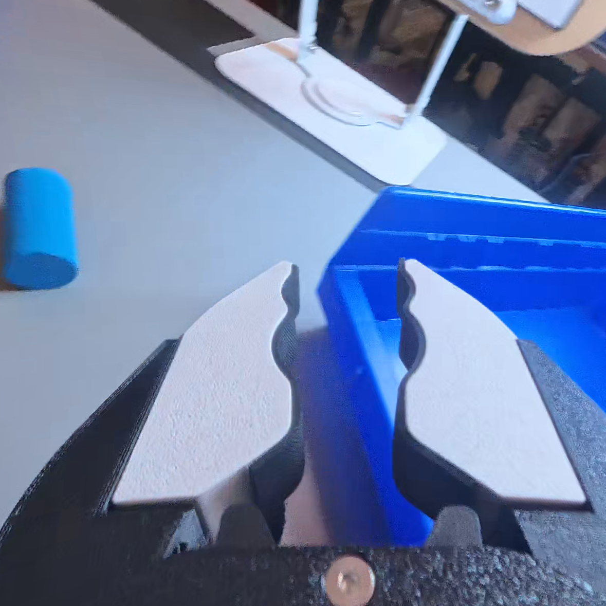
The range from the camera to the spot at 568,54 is 1270 mm.
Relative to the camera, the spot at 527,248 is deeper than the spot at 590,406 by 187 mm.
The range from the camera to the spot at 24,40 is 343 mm.
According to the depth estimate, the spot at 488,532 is 63 mm from the camera.
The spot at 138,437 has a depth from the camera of 76 mm.
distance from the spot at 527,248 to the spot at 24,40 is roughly 409 mm
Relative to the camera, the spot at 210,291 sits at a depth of 258 mm.
